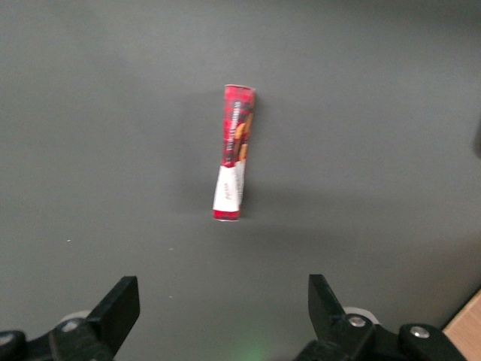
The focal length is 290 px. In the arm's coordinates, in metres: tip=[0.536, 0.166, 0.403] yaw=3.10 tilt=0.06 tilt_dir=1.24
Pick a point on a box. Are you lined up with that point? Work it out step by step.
Box: at (234, 151)
Going straight down, the gripper lands at: (236, 175)
Offset right in the image ≈ -0.003 m
Offset up in the image ≈ 0.039 m
Image right, in the arm's axes = (cos(yaw), sin(yaw)) = (cos(3.10), sin(3.10)) = (-0.999, 0.042)
Image up, in the arm's axes = (-sin(yaw), cos(yaw)) = (-0.042, -0.999)
Move = offset right × image right + offset up × image up = -0.003 × (-0.999, 0.042) + 0.039 × (-0.042, -0.999) = (0.001, -0.039) m
New position = tip + move = (0.536, 0.166) + (0.001, -0.039) = (0.537, 0.127) m
Length of the move = √(0.001² + (-0.039)²) = 0.039 m
Lined up (within 0.02 m)? 0.039 ≥ 0.02, so no
